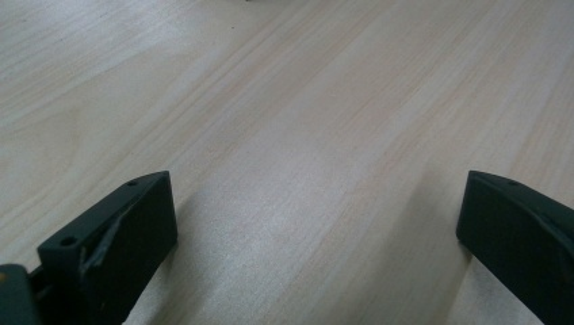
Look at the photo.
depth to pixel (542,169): 12.8cm
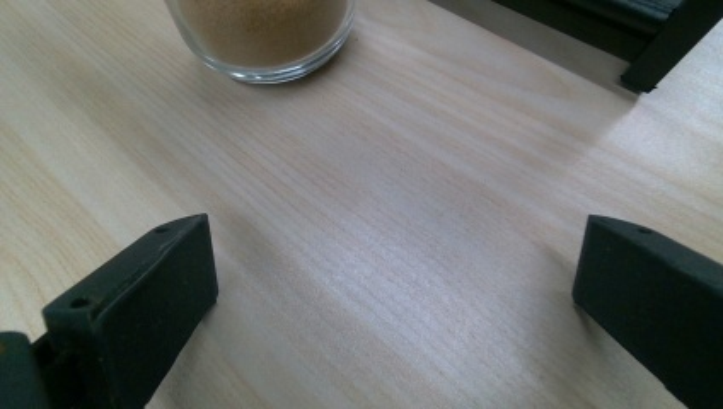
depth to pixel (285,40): 14.1cm
